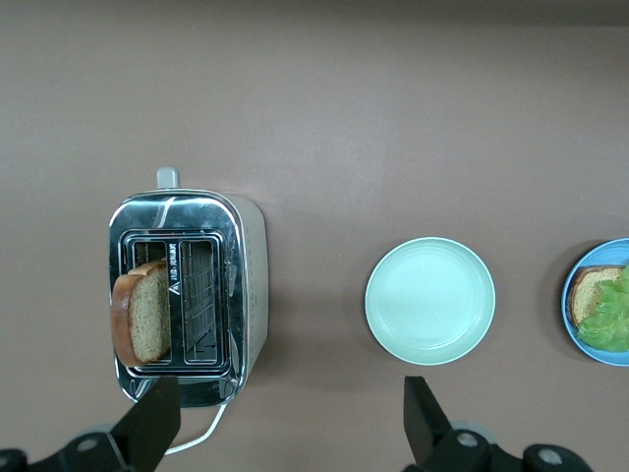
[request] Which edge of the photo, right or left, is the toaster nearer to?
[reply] left
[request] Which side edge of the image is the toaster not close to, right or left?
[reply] right
